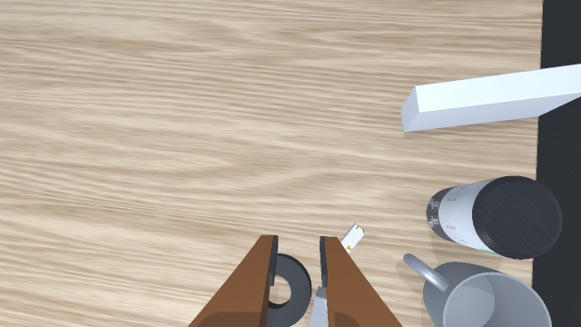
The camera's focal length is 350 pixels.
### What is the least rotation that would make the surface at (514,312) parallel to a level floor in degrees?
87°

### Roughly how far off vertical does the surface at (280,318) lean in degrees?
90°

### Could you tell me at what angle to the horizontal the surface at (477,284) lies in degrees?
0°

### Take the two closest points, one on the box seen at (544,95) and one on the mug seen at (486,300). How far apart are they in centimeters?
11.8 cm

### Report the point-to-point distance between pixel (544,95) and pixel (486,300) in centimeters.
19.1 cm

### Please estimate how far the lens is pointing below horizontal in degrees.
79°

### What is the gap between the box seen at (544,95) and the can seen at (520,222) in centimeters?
6.2 cm

